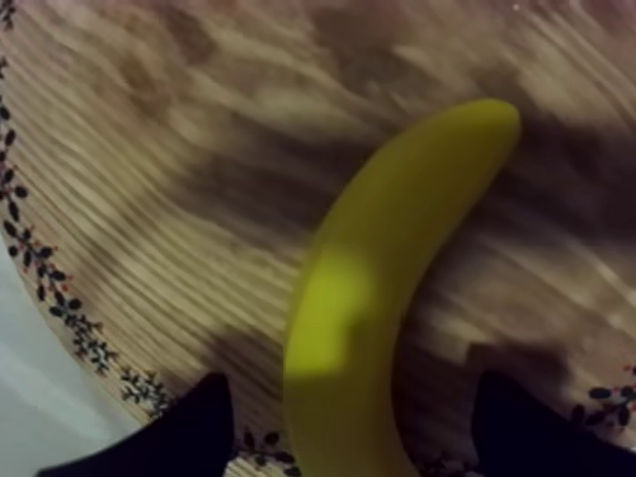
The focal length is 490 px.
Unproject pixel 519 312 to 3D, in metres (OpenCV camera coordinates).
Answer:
(0.071, 0.026, 0.163)

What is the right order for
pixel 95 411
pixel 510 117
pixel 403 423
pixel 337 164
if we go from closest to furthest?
pixel 510 117 → pixel 337 164 → pixel 403 423 → pixel 95 411

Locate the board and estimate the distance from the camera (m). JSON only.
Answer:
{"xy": [132, 190], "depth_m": 0.187}

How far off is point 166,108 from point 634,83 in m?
0.161

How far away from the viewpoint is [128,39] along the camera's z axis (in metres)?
0.164

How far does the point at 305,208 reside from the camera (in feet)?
0.558

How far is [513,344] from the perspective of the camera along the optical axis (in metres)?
0.168

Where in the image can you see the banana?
[386,254]

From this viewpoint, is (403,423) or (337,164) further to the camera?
(403,423)

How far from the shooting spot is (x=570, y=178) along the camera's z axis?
14.2 cm

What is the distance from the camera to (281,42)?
15.1cm

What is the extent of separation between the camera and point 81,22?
167 millimetres

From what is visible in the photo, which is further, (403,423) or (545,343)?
(403,423)

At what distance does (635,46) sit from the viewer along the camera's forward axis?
0.121m

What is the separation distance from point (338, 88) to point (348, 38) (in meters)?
0.017

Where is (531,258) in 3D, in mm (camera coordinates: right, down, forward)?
(72, 7, 155)

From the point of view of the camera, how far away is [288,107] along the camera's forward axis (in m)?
0.159

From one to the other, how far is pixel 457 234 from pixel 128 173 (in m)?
0.127

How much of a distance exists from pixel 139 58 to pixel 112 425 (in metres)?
0.214
